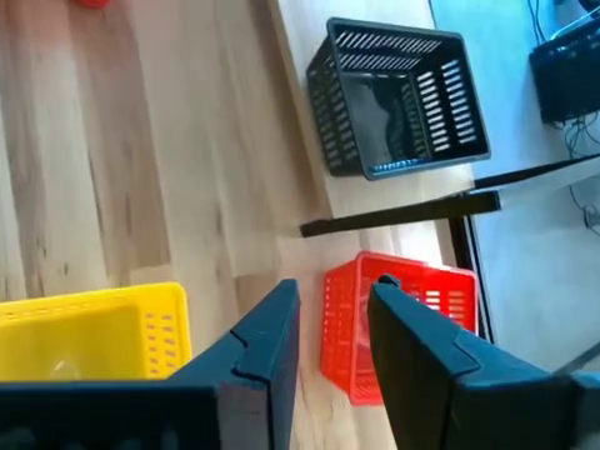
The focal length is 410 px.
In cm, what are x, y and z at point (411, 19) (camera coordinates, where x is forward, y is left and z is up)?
(41.7, -11.5, 21.2)

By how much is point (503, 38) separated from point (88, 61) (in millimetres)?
2704

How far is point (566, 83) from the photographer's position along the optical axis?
2.349m

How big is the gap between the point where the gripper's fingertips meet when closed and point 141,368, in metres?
0.208

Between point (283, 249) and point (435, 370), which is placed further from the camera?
point (283, 249)

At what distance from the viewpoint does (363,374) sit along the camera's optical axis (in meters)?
0.360

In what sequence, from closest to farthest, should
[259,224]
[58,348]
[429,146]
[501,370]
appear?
1. [501,370]
2. [58,348]
3. [259,224]
4. [429,146]

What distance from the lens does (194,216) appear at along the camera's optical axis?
11.90 inches

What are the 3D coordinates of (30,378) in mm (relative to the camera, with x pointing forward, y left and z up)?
(231, 156, -88)

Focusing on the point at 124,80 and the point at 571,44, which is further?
the point at 571,44

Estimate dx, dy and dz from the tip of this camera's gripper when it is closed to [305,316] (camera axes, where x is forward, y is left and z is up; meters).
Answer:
(0.237, 0.005, -0.059)

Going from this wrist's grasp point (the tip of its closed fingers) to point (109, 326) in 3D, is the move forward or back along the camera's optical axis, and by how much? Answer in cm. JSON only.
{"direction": "forward", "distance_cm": 14.8}

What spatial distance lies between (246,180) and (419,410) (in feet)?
0.906

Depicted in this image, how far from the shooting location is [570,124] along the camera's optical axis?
101.24 inches

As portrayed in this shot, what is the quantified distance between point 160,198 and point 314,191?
13.9 cm

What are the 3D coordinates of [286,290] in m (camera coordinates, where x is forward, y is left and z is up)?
(0.095, 0.003, -0.015)

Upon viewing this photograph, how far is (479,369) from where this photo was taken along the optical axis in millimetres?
61

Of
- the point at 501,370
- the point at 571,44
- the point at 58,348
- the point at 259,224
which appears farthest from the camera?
the point at 571,44

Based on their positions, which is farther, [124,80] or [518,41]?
[518,41]

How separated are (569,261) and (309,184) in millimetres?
2736

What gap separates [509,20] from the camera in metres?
2.478

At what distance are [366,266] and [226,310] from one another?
12.0 cm

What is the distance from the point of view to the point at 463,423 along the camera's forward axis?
0.058m

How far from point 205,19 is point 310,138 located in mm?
132

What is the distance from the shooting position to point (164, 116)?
0.299m

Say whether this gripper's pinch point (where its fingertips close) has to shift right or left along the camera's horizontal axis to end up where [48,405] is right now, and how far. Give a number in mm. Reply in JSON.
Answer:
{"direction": "left", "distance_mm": 31}

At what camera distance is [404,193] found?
0.363 meters
